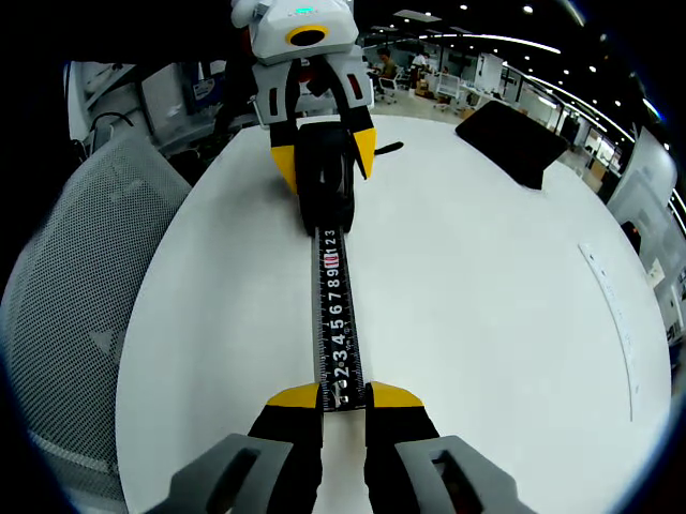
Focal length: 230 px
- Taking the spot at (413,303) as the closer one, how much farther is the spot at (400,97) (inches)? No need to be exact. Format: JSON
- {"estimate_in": 114}
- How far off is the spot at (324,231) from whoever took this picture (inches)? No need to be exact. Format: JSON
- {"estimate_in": 7}
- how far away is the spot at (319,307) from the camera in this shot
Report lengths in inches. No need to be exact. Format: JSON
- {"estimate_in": 6}
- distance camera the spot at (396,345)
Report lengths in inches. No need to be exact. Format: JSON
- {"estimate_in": 6}
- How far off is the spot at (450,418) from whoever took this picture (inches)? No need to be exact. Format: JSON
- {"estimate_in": 4}
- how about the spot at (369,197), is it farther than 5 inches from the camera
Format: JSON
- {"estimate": true}
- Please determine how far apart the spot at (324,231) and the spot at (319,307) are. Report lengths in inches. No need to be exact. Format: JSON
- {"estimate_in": 3}
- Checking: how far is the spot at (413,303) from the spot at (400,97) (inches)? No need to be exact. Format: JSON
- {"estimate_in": 170}
